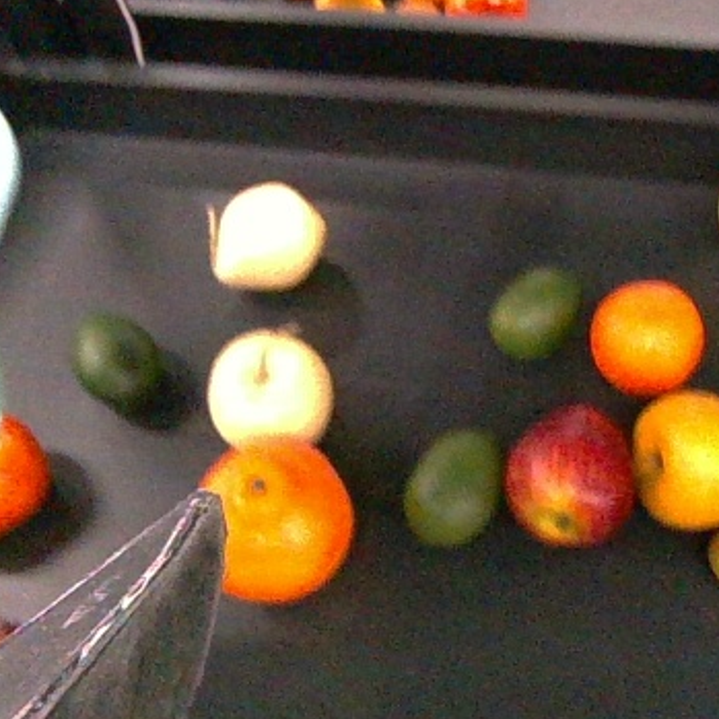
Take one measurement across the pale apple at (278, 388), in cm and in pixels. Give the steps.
True span ≈ 8.2 cm
Opposite edges: (209, 388), (332, 388)
Span in the image = 332 - 209 = 123 px
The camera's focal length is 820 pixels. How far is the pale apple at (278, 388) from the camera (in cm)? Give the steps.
Distance from the camera = focal length × true span / span in the image = 820 × 8.2 / 123 = 54.7 cm
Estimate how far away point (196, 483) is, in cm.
56.8
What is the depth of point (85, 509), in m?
0.560
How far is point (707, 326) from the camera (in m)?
0.633
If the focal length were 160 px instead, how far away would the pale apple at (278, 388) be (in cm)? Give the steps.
Distance from the camera = focal length × true span / span in the image = 160 × 8.2 / 123 = 10.7 cm
